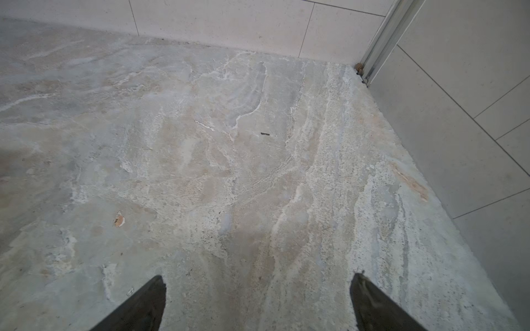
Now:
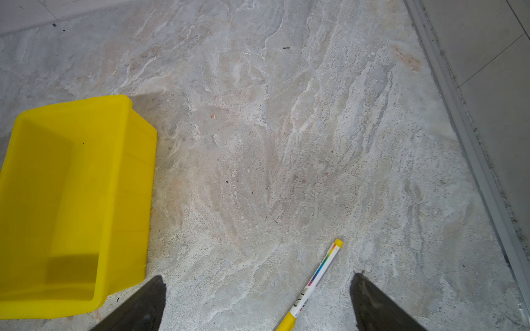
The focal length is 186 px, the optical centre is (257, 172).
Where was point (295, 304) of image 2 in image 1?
out of view
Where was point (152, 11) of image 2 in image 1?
[78, 42]
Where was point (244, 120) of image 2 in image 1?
[182, 240]
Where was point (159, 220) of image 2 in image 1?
out of view
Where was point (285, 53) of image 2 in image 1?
[263, 140]
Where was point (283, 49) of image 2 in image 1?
[261, 134]
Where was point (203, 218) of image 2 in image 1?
out of view
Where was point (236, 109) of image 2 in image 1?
[172, 214]
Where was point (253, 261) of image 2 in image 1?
out of view
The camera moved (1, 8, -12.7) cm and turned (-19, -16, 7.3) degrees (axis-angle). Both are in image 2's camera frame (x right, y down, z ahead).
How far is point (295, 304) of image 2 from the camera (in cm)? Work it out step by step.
Same point in image 1: out of view, so can't triangulate
Estimated depth ≈ 22.0 cm
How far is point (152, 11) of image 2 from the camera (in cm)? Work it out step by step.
Same point in image 1: (78, 42)
Lens distortion: small, but non-square pixels can throw off triangulation
Estimated depth ≈ 39.9 cm
